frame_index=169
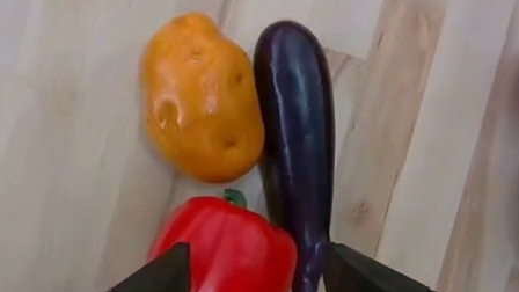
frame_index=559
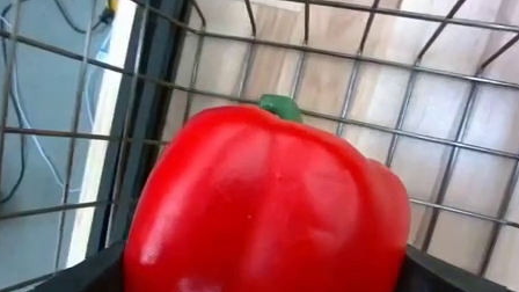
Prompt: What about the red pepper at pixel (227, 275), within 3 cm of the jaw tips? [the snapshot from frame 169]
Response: nope

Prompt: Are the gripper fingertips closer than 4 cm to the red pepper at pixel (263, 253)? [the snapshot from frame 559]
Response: yep

